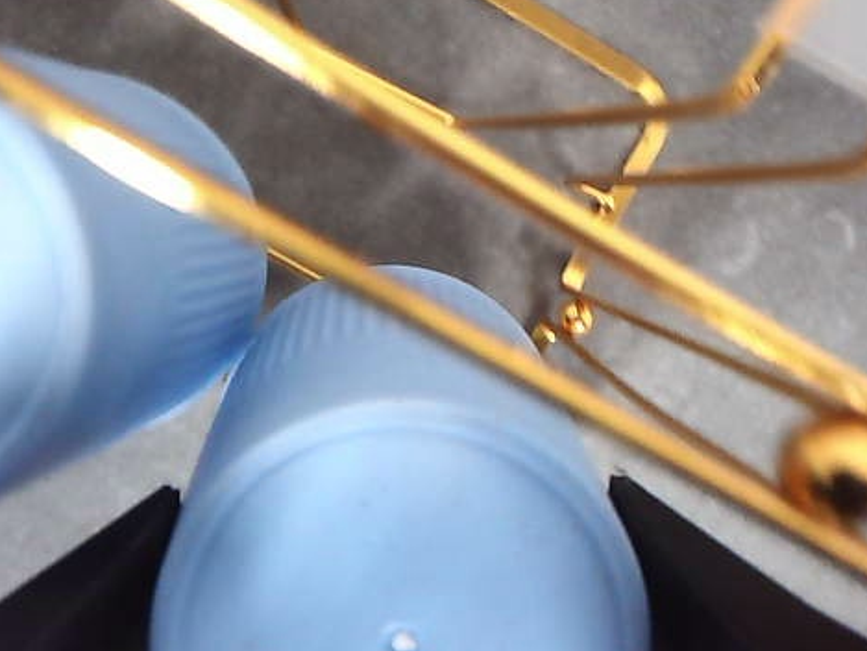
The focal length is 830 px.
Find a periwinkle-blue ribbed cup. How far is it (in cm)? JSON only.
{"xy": [400, 574], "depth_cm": 9.2}
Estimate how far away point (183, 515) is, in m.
0.092
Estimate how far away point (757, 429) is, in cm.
24.3
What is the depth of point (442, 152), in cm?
22.3
